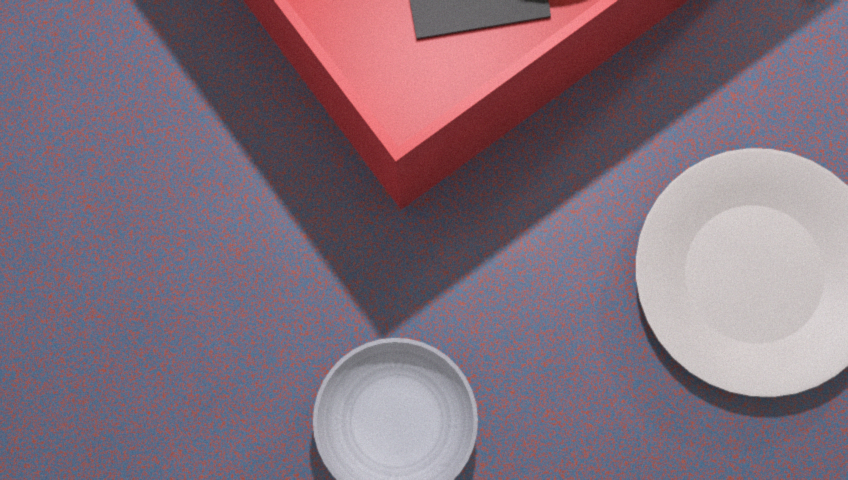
In the actual world, the bowl at (395, 414) is how far from the plate at (750, 272)?
[A] 0.150 meters [B] 0.080 meters [C] 0.283 meters [D] 0.042 meters
C
If I'm looking through this camera, how far away is the surface at (615, 3)?
[A] 2.975 meters [B] 1.570 meters [C] 0.438 meters [D] 0.829 meters
D
How much distance separates the camera from the plate at (750, 272)?
[A] 1.639 meters [B] 0.964 meters [C] 0.567 meters
B
please estimate depth for the bowl at (395, 414)
[A] 1.552 meters [B] 0.948 meters
B
I'd like the distance from the camera to the surface at (778, 349).
[A] 0.952 meters [B] 2.032 meters
A
